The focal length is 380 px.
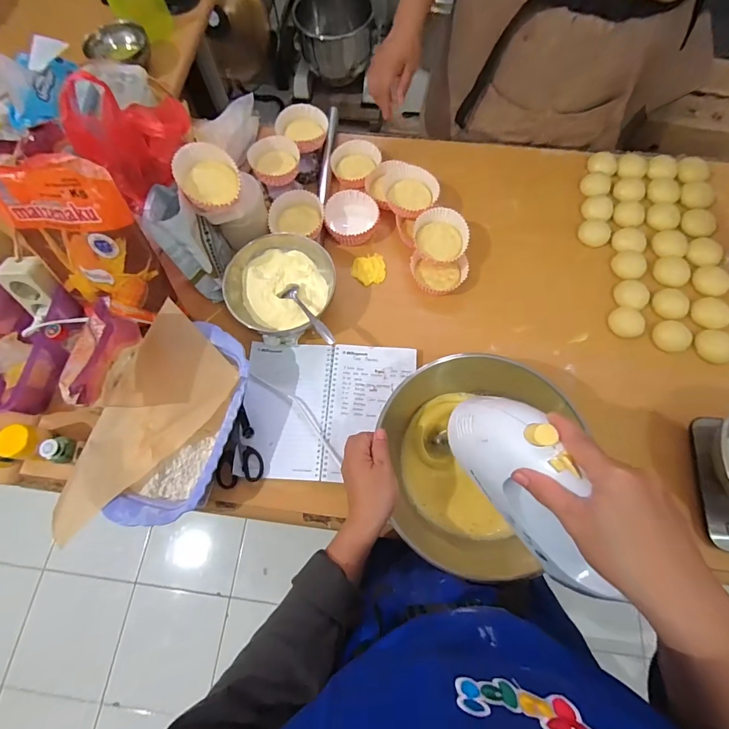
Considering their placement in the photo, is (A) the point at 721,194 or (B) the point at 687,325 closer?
(B) the point at 687,325

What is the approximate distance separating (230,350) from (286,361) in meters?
0.09

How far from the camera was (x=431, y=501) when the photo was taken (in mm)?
520

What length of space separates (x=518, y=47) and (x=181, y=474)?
825 mm

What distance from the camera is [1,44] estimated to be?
830 mm

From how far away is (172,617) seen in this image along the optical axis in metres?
1.26

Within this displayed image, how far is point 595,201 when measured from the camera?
2.235 feet

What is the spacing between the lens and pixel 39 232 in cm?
49.1

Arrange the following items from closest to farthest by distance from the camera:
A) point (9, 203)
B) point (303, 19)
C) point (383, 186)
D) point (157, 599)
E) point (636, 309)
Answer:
point (9, 203), point (636, 309), point (383, 186), point (157, 599), point (303, 19)

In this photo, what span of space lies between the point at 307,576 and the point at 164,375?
33.4 centimetres

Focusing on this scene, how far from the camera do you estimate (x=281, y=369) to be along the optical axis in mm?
603

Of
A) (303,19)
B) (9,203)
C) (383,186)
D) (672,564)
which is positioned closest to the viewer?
(672,564)

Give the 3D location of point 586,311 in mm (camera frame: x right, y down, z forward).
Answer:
(368, -88, 630)

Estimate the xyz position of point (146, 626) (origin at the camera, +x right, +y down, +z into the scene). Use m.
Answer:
(-0.688, 0.824, 1.195)

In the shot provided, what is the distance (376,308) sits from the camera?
0.64 metres

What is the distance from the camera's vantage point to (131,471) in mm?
493

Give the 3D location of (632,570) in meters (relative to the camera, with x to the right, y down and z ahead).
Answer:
(0.172, 0.133, 0.245)

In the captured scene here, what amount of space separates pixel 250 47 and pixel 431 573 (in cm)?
208.3

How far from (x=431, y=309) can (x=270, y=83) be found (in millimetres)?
1791

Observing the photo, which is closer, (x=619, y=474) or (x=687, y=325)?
(x=619, y=474)

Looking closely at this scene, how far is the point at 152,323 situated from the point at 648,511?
0.60 metres

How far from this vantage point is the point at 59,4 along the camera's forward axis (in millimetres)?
908

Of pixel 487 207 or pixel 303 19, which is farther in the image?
pixel 303 19
